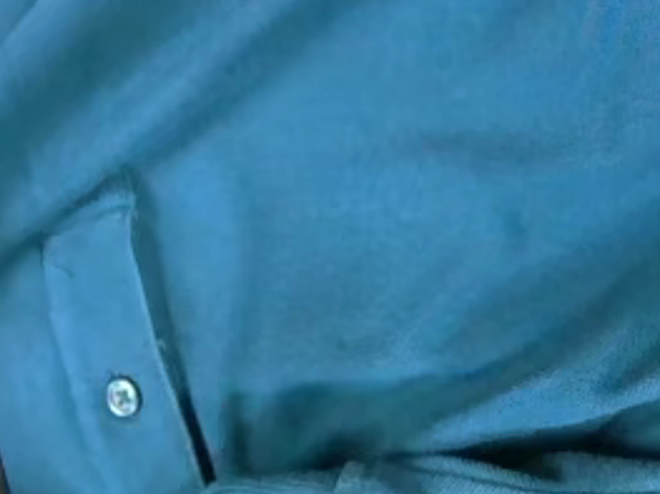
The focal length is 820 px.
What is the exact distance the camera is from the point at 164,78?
0.752 ft

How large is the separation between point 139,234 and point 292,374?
2.37 inches

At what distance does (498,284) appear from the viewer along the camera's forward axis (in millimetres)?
218

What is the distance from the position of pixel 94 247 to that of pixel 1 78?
54mm

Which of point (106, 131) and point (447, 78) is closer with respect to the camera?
point (447, 78)

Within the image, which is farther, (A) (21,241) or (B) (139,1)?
(A) (21,241)

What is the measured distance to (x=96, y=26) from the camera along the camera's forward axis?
22.6cm

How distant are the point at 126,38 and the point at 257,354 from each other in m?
0.10

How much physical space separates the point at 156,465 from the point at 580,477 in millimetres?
121

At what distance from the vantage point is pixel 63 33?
0.23m

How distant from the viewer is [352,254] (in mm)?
228

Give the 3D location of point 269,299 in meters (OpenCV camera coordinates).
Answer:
(-0.016, 0.015, 0.237)

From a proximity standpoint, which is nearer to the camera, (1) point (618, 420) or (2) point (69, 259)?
(1) point (618, 420)

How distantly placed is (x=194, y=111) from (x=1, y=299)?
0.289ft

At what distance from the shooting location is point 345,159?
0.736ft

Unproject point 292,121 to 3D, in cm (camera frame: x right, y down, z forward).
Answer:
(-1.0, -3.5, 22.7)

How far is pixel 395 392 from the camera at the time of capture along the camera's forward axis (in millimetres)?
230

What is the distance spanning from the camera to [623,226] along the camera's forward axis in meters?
0.21

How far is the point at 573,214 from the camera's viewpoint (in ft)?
0.69

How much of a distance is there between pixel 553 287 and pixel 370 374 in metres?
0.06

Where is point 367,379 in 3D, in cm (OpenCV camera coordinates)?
(1.1, 3.7, 23.1)
